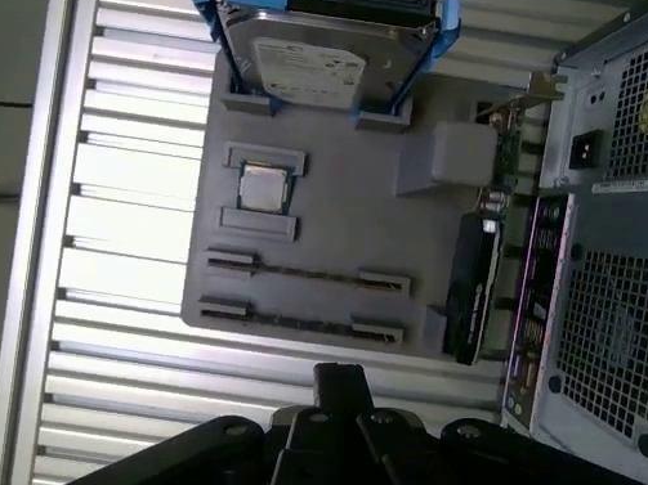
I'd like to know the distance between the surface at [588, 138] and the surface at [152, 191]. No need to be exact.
31 cm.
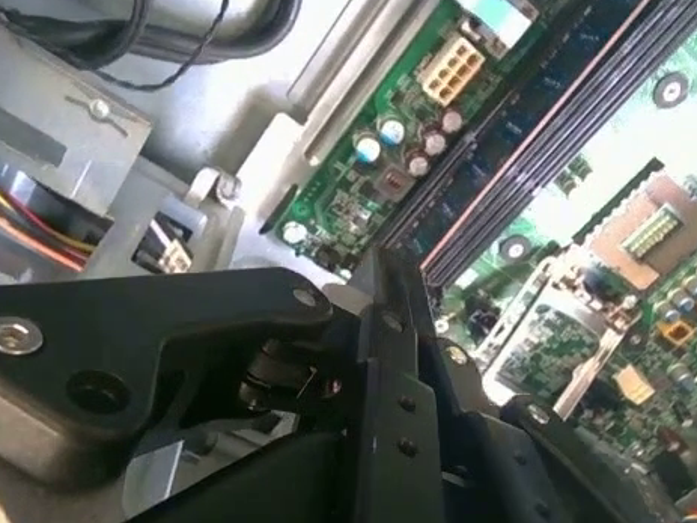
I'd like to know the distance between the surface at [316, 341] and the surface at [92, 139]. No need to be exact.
9 cm.
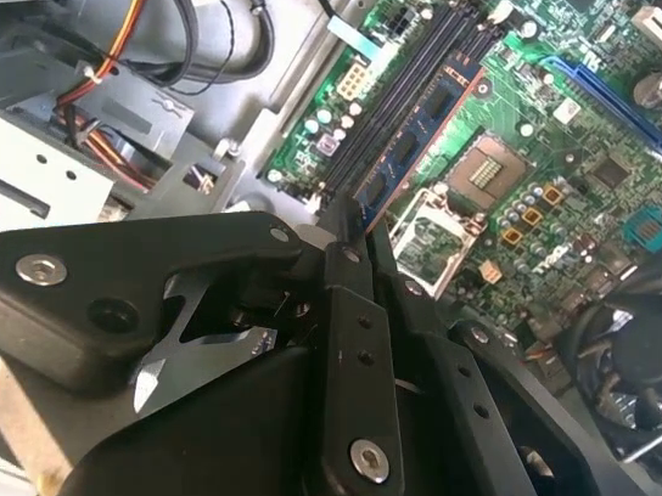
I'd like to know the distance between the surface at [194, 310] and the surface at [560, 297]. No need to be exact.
33 cm.
